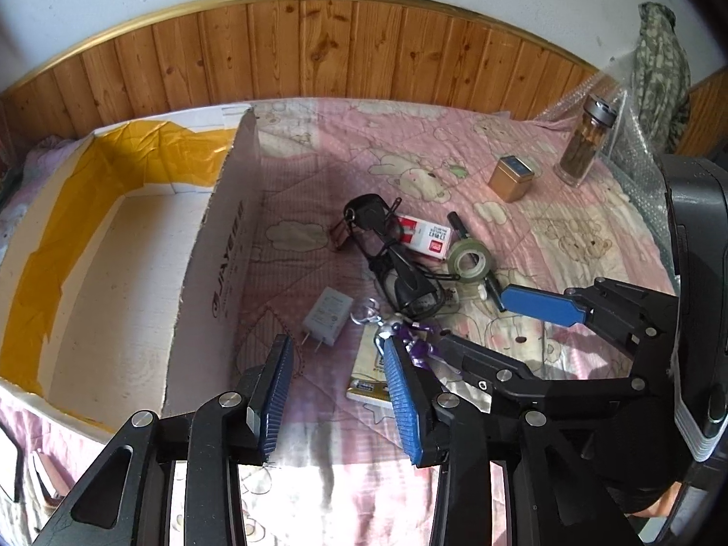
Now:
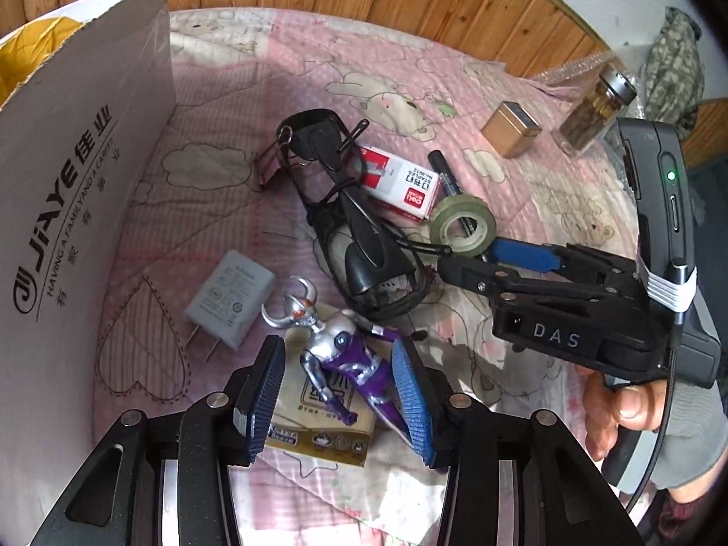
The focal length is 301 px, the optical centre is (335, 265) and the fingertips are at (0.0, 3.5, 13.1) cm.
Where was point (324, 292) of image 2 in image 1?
[383, 307]
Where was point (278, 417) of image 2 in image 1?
[361, 375]
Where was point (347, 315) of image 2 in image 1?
[398, 315]
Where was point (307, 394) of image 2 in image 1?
[378, 361]
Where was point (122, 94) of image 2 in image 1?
[246, 192]
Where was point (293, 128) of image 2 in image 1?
[354, 209]
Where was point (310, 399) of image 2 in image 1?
[379, 364]
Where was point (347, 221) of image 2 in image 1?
[394, 266]
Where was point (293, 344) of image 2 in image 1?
[368, 332]
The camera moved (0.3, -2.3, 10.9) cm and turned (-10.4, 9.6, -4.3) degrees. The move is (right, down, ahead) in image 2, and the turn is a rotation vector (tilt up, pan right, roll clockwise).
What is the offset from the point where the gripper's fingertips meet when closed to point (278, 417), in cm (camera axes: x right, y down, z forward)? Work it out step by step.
In image 1: (361, 375)
Lens distortion: large, but it has little effect on this depth
With the camera's turn undone = (361, 375) rotated by (10.4, -9.6, 4.3) degrees = (304, 316)
Shift in y = 316 − 417 = -101 px
Pixels from centre = 316 − 265 = 51 px
Depth = (focal length × move down − pixels from centre × move ahead) / shift = (301 × (-2.3) − 51 × 10.9) / (-101) = (-692.3 − 555.9) / (-101) = -1248.2 / (-101) = 12.4 cm
Right of the camera ≈ -2.6 cm
Down from the camera ≈ 7.0 cm
From the fingertips = (right, down, depth) − fingertips = (-2.6, 7.0, 12.4) − (0.0, 3.5, 13.1) = (-2.6, 3.5, -0.7) cm
Between the fingers? no
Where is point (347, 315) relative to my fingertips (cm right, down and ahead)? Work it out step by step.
In image 1: (398, 315)
Lens distortion: small
With the camera's turn undone = (398, 315) rotated by (10.4, -9.6, 4.3) degrees = (344, 262)
Shift in y = 262 − 315 = -53 px
Pixels from centre = 262 − 265 = -3 px
Depth = (focal length × move down − pixels from centre × move ahead) / shift = (301 × (-2.3) − (-3) × 10.9) / (-53) = (-692.3 − (-32.7)) / (-53) = -659.6 / (-53) = 12.4 cm
Right of the camera = (x − centre x) × depth / focal length = (347 − 335) × 12.4 / 301 = 0.5 cm
Down from the camera = (y − centre y) × depth / focal length = (315 − 265) × 12.4 / 301 = 2.1 cm
From the fingertips = (right, down, depth) − fingertips = (0.5, 2.1, 12.4) − (0.0, 3.5, 13.1) = (0.5, -1.4, -0.7) cm
Between the fingers? maybe
